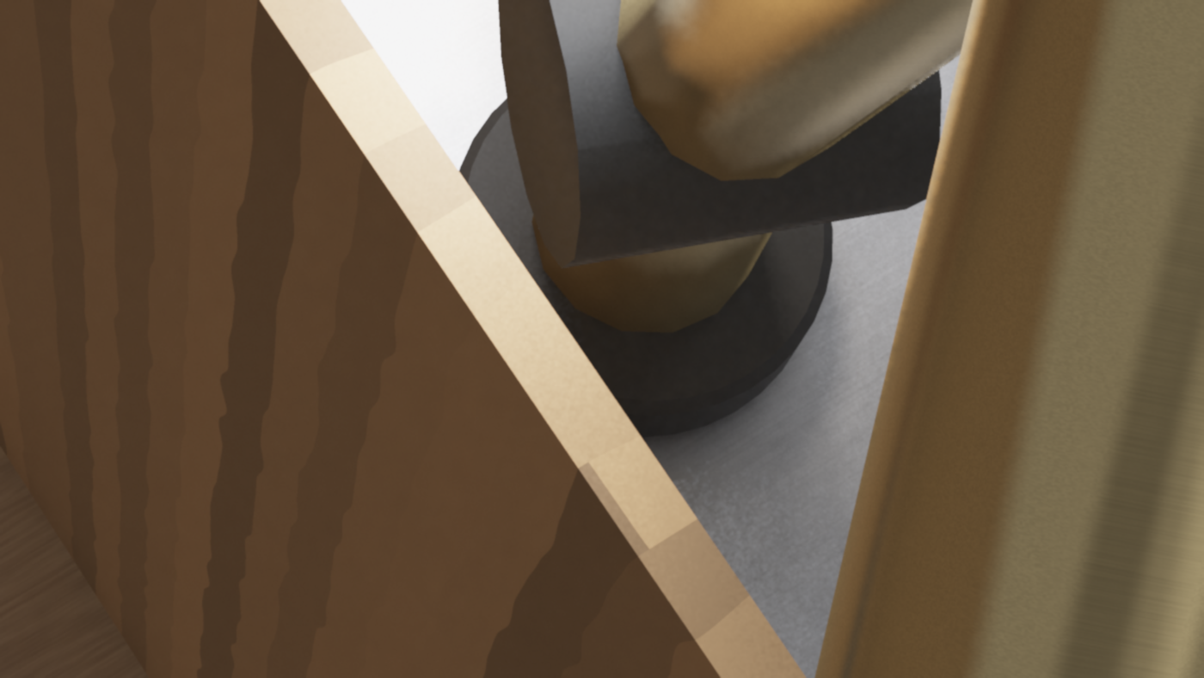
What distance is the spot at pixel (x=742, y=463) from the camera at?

That's 44.3 inches.

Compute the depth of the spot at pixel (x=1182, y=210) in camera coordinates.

Maybe 19.5 inches.

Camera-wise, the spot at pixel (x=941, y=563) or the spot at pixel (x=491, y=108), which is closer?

Looks like the spot at pixel (x=941, y=563).

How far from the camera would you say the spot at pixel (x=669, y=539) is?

Roughly 34.7 inches.

